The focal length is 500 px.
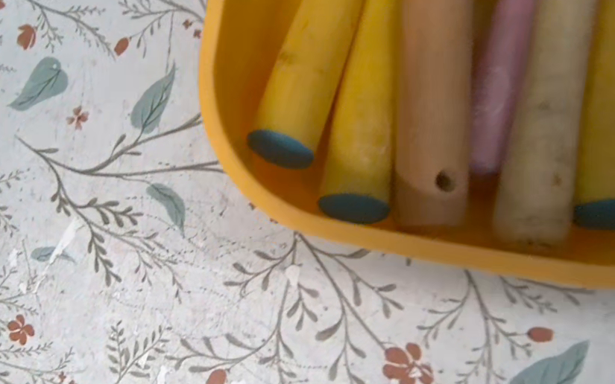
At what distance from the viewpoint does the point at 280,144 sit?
0.179 m

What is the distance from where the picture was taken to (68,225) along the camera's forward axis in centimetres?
22.8

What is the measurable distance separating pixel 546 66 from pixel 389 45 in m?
0.049

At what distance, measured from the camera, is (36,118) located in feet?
0.779

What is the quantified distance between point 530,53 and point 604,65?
23 mm

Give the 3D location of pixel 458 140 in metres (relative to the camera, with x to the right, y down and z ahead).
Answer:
(0.046, -0.014, 0.180)

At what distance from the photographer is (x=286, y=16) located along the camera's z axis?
22.2 centimetres

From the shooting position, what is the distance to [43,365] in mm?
218

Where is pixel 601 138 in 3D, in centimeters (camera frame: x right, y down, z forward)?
(8.8, -1.3, 18.2)

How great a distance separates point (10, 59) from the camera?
0.243 metres

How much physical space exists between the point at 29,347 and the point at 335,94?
18.0 centimetres

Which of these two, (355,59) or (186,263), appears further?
(186,263)

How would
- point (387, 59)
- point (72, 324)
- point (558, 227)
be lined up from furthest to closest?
point (72, 324) → point (387, 59) → point (558, 227)

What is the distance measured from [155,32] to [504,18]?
5.66 inches

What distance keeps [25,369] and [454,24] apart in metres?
0.227

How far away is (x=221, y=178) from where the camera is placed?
0.744 ft

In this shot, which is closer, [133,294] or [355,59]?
[355,59]

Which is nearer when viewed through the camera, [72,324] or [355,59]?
[355,59]

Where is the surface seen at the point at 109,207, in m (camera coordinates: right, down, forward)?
(-0.096, 0.006, 0.228)

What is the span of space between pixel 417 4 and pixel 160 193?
124 millimetres

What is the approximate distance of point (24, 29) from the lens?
0.803 feet

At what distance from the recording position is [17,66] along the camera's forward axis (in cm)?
24.2

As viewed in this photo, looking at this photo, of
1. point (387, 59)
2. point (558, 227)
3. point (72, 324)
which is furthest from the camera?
point (72, 324)
